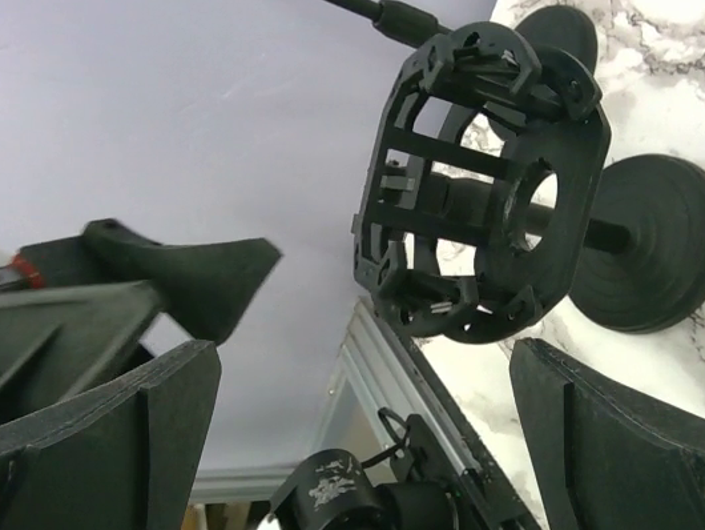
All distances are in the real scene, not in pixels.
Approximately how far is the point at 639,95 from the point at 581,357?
0.577 ft

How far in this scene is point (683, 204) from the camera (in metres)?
0.280

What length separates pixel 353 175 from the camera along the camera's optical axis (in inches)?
22.92

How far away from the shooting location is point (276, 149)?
1.784 feet

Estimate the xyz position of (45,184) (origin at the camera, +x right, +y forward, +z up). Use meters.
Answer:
(-0.281, 0.497, 0.074)

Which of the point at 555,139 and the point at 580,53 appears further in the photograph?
the point at 580,53

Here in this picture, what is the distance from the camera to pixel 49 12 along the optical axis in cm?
43.9

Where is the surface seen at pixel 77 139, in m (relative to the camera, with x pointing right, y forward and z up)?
(-0.247, 0.487, 0.113)

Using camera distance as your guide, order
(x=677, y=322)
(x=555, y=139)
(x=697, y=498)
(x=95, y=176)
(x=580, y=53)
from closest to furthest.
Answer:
(x=697, y=498), (x=555, y=139), (x=677, y=322), (x=580, y=53), (x=95, y=176)

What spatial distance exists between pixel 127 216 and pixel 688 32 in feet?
1.610

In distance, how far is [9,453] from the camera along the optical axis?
0.073 metres

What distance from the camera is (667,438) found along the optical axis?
0.234 feet

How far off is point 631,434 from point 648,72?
1.072 ft

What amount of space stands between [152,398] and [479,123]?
442mm

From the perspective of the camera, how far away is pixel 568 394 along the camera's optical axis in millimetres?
101

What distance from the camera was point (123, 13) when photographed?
1.485 feet

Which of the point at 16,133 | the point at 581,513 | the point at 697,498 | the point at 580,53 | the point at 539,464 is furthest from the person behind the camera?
the point at 16,133

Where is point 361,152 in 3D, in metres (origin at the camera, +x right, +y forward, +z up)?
(0.010, 0.573, 0.122)

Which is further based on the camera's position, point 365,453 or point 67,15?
point 365,453

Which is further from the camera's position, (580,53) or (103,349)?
(580,53)

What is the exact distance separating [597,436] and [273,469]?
731mm

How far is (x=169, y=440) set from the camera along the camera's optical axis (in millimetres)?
115
